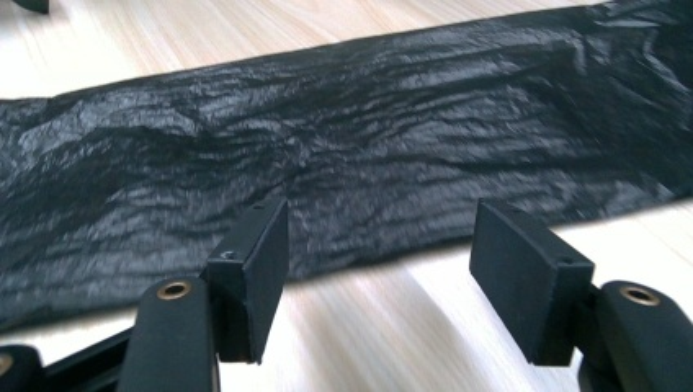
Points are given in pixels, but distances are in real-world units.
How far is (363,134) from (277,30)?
0.10 metres

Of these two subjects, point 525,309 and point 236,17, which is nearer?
point 525,309

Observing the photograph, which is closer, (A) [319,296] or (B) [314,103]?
(A) [319,296]

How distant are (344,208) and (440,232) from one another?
3.8 centimetres

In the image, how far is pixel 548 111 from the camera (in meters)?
0.17

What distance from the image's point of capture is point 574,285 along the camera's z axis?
0.07 metres

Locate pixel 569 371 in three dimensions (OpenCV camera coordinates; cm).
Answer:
(5.6, 4.4, 8.8)

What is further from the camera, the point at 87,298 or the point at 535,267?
the point at 87,298

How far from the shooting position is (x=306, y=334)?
11.6 centimetres

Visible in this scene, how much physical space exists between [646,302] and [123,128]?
0.20m

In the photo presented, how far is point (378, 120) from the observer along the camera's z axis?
167mm

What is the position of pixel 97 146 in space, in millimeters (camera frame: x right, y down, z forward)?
(-115, -23, 163)

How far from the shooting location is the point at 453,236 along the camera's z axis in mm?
134

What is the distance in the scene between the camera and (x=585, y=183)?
5.69 inches

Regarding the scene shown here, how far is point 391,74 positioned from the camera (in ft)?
0.61

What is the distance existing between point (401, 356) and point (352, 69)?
0.14m

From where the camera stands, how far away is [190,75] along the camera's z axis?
19.0 centimetres

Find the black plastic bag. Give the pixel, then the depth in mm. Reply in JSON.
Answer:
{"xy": [344, 172], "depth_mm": 151}
